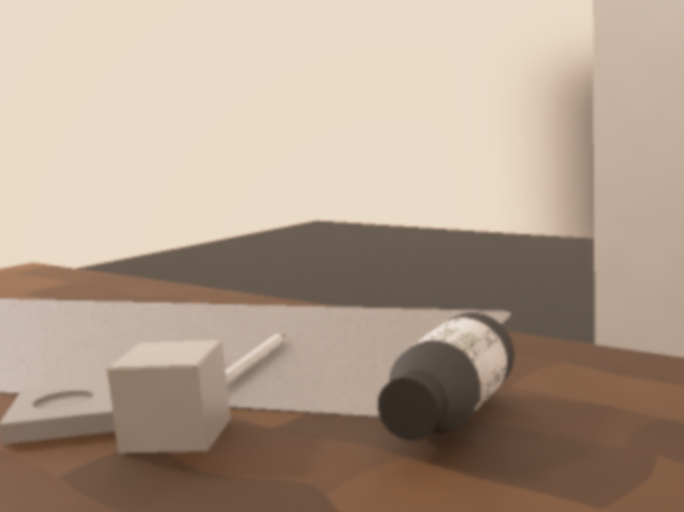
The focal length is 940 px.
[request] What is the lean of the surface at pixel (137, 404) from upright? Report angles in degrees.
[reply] 0
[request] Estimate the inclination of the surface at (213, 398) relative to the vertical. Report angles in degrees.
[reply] 0
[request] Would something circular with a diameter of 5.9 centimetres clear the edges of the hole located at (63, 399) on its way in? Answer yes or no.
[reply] no
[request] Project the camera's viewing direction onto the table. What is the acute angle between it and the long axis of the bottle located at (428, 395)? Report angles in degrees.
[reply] 27
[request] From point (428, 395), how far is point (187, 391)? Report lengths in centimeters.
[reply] 11.6
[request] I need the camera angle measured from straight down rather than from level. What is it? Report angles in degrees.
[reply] 80
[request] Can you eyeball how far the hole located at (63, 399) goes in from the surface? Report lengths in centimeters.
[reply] 0.3
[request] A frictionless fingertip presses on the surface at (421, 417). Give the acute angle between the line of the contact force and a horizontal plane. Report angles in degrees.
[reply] 0
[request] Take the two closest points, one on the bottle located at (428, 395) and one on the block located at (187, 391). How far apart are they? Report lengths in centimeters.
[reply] 8.4
